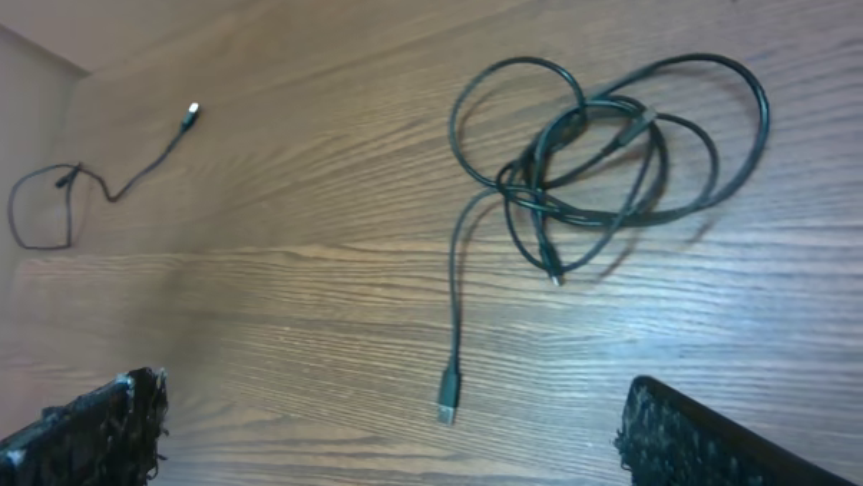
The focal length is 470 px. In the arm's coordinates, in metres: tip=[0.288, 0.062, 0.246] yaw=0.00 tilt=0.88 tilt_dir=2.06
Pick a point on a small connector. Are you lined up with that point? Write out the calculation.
Small connector: pixel (450, 384)
Where the gripper would land if lowered vertically: (595, 386)
Offset right in the picture ≈ -0.104 m
Offset up in the picture ≈ 0.001 m
Picture right, in the arm's axes = (cos(yaw), sin(yaw)) = (cos(0.00), sin(0.00)) = (1.000, 0.000)
Picture up, in the arm's axes = (-sin(yaw), cos(yaw)) = (0.000, 1.000)
Move = offset right × picture right + offset up × picture up = -0.104 × (1.000, 0.000) + 0.001 × (0.000, 1.000) = (-0.104, 0.001) m
Goal = tip + move = (0.288, 0.062) + (-0.104, 0.001) = (0.184, 0.063) m
Length of the move = √((-0.104)² + 0.001²) = 0.104 m
Lined up (within 0.02 m)? 0.104 ≥ 0.02, so no
